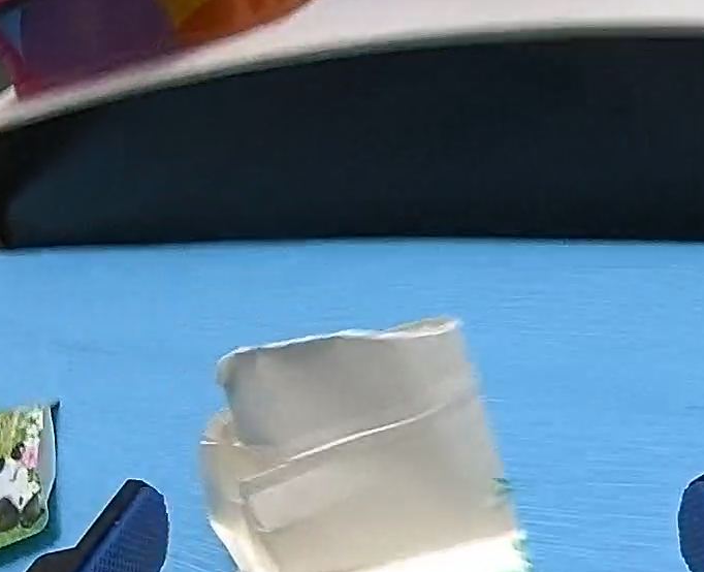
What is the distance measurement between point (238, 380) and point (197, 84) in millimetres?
191

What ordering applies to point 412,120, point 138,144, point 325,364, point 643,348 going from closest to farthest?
point 325,364 < point 643,348 < point 412,120 < point 138,144

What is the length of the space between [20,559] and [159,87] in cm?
23.3

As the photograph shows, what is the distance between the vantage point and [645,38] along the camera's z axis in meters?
0.207

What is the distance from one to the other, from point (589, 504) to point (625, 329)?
0.249 ft

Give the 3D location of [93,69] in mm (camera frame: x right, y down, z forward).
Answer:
(-167, -137, 365)

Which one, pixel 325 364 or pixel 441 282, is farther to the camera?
pixel 441 282

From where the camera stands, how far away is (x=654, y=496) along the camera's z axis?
16.7 centimetres

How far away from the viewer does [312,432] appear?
16.0 cm

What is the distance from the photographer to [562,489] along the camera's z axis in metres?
0.180

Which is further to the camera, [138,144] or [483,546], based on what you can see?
[138,144]

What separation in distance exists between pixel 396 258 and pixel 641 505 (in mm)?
164

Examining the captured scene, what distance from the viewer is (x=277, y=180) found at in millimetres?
318

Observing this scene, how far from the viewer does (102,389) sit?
282 mm

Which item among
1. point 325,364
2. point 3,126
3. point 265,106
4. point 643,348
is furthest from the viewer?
point 3,126

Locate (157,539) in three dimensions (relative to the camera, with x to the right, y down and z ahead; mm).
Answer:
(-36, 45, 106)

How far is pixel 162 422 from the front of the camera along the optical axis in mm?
254

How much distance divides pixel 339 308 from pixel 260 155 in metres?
0.091

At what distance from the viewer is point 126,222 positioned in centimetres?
38.6

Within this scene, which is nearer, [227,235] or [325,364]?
[325,364]

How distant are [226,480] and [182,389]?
9.7cm

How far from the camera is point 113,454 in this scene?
0.811ft

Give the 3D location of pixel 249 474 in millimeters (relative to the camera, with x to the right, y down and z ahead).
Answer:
(-30, 52, 171)
